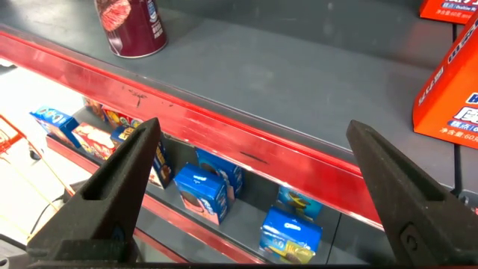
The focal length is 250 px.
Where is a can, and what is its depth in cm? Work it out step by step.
Position in the image: (130, 19)
Opposite edges: (106, 32), (159, 15)
Apparent span = √((159 − 106)² + (32 − 15)²) = 56 px
Real span ≈ 5.7 cm
Distance from the camera = focal length × real span ÷ apparent span = 250 × 5.7 ÷ 56 = 25.4 cm
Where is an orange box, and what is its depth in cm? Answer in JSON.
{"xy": [445, 104], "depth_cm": 16.4}
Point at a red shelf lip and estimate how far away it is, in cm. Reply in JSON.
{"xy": [191, 228], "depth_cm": 58.8}
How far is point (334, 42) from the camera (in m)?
0.278
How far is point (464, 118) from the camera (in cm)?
16.5
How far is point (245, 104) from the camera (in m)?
0.219
